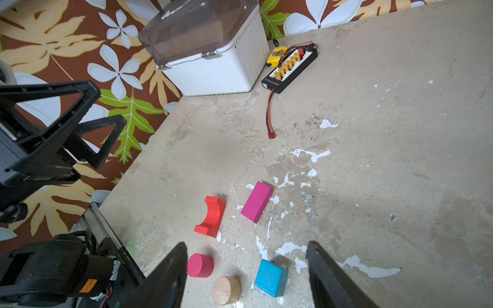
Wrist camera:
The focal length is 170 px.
Q: Scanning the photo from top to bottom, which of the red cylinder seen at <201, 262> or the magenta wooden brick seen at <261, 195> would you reach first?
A: the magenta wooden brick
Q: Splitting the photo into two halves along a vertical line through the gripper, is the red cylinder seen at <201, 262> found in the left or right part?
A: left
Q: With y measured upward from the image's bottom edge, is the y of the magenta wooden brick seen at <261, 195> greater than the y of the red cylinder seen at <201, 262>?
A: yes
